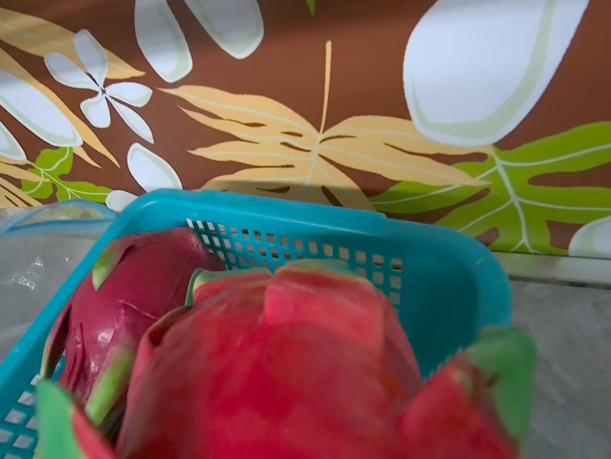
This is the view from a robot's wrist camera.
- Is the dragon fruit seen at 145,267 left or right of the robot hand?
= left
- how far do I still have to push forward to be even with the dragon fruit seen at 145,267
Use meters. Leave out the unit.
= 0.106
